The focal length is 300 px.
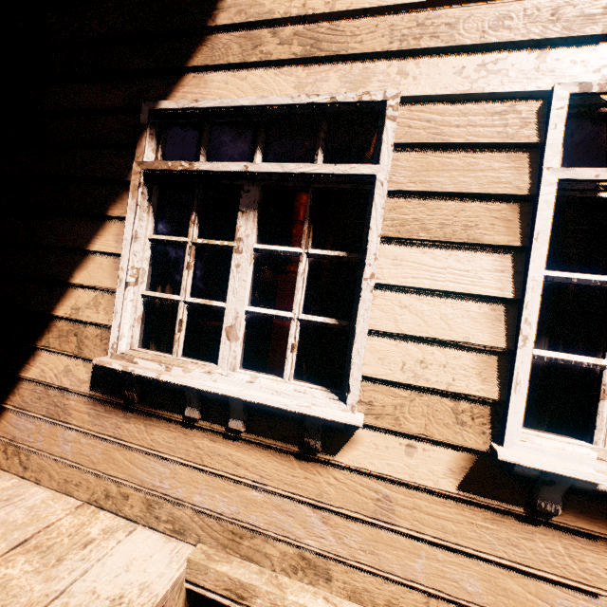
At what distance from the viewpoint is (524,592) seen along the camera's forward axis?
4.00 feet

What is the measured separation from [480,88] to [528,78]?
0.18m

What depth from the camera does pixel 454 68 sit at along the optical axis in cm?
134

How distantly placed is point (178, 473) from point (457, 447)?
1.41 m

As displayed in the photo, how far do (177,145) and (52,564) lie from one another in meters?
2.29

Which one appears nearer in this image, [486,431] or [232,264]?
[486,431]

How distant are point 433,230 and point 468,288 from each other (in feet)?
0.95

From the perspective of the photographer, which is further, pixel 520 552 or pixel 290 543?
pixel 290 543

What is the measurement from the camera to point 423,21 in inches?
54.4

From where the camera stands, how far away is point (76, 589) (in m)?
1.31

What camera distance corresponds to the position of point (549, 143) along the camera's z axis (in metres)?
1.21

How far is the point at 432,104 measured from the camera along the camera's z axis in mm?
1366

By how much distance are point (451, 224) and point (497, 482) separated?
1096 millimetres

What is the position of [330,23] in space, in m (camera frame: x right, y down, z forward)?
(0.13, -1.38, 1.50)

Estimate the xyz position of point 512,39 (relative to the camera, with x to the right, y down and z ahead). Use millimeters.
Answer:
(878, -1109, 1274)

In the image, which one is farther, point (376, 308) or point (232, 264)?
point (232, 264)

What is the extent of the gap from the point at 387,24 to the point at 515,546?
235cm

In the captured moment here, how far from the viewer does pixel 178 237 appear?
5.73ft

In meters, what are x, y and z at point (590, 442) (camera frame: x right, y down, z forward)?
(1.17, 0.57, 1.24)

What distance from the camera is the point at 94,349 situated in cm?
180

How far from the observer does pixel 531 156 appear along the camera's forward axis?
1259 millimetres
